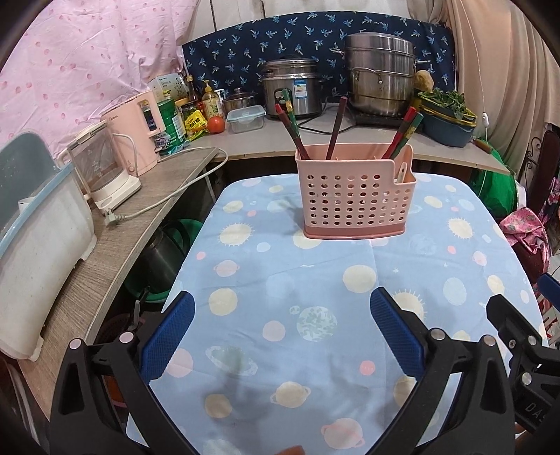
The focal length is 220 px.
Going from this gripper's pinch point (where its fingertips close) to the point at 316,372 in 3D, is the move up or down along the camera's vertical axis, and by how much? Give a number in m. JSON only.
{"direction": "down", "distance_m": 0.136}

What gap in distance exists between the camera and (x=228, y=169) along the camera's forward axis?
705 mm

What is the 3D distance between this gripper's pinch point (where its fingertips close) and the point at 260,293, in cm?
18.6

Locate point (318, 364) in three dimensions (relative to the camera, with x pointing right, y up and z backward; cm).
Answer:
(4.5, -16.3, -21.6)

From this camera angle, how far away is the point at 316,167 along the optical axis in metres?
0.280

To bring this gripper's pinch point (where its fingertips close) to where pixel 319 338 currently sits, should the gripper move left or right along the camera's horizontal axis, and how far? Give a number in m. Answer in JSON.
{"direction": "right", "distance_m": 0.048}

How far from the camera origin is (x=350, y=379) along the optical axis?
0.635 feet

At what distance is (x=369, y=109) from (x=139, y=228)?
2.630ft

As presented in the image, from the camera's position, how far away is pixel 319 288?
295mm

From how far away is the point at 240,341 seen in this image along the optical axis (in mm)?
250

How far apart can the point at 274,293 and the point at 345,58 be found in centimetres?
81.5

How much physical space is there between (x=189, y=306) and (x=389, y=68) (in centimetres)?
81.5

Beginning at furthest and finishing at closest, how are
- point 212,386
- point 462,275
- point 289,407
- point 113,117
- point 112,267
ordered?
point 113,117, point 112,267, point 462,275, point 212,386, point 289,407

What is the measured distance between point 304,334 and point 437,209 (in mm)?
374

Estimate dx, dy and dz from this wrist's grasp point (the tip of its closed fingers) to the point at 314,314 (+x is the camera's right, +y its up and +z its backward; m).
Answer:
(0.045, -0.081, -0.136)

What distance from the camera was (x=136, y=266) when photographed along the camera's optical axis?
50.2cm

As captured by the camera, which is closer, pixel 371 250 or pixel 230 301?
pixel 230 301

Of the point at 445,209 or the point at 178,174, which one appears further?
the point at 178,174

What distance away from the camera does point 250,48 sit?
0.801m

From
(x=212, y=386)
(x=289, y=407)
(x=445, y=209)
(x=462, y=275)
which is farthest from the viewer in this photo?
(x=445, y=209)

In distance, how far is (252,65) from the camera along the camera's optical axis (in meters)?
0.882

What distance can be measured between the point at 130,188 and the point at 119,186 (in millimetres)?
55

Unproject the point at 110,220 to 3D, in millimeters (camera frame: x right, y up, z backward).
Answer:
(-356, 13, -346)

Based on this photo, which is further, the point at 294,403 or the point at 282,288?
the point at 282,288

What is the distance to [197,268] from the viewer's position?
0.353 metres

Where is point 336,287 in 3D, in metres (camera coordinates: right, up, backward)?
(0.080, -0.086, -0.291)

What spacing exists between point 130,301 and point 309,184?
24.17 inches
